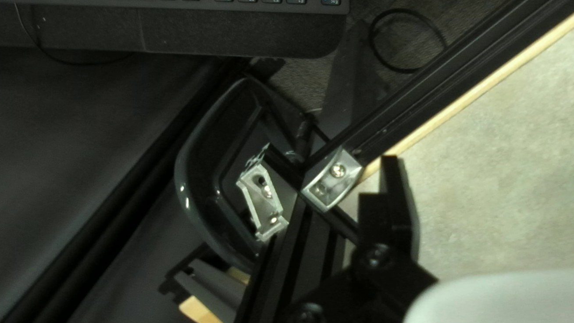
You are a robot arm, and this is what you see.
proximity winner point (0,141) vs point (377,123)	Point (377,123).
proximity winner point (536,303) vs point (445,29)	Point (536,303).
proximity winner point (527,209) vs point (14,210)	Point (527,209).
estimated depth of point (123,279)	60 cm.
